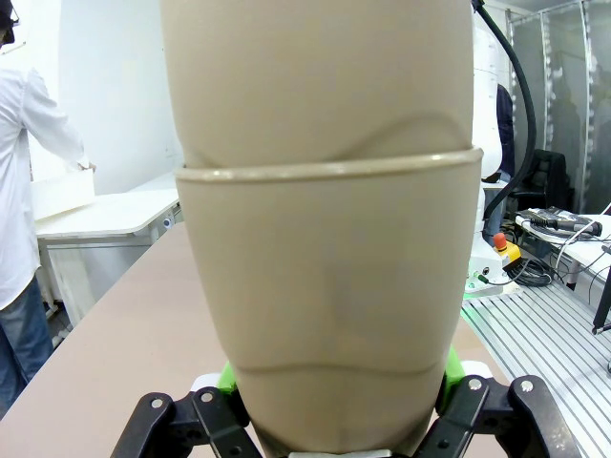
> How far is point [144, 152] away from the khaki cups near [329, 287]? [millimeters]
3114 mm
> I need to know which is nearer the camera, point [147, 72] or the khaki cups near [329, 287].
the khaki cups near [329, 287]
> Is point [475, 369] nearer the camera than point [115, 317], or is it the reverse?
point [475, 369]
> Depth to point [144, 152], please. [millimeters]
2741 mm
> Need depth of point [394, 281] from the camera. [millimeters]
65 mm
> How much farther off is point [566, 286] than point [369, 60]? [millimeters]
735 mm
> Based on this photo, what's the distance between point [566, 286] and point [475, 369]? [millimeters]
978 mm
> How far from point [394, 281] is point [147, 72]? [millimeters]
3333 mm
